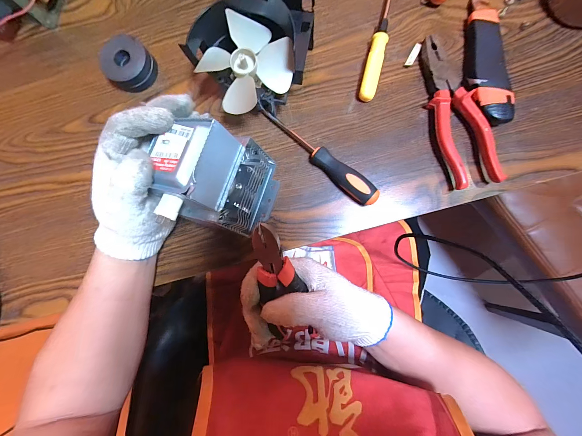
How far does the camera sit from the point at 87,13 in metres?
0.353

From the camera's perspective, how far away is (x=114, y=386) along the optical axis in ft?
0.972

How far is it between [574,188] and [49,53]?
1056 mm

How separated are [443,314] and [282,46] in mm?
594

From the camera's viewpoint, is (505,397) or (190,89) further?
(190,89)

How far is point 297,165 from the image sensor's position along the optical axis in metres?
0.333

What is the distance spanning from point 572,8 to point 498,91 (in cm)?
14.4

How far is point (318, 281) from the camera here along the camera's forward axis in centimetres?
25.2

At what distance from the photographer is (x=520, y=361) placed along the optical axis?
91.3cm

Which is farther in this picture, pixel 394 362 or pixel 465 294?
pixel 465 294

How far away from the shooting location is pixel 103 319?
277mm

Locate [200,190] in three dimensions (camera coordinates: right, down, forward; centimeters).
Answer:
(-7.8, -2.4, 21.9)

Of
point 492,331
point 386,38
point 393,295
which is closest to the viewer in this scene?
point 386,38

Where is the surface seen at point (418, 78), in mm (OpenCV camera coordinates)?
(164, -180, 328)

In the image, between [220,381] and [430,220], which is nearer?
[220,381]

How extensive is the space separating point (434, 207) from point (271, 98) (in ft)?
0.787

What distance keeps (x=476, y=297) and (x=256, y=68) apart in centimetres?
115.5

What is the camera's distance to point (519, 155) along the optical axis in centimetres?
31.6

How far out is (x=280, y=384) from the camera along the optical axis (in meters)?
0.256

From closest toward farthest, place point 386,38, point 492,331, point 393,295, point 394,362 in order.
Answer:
1. point 394,362
2. point 386,38
3. point 393,295
4. point 492,331

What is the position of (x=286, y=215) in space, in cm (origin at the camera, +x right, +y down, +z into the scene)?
(-0.5, -0.3, 33.2)

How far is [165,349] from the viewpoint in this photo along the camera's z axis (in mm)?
521

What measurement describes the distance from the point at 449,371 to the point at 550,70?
38.8cm
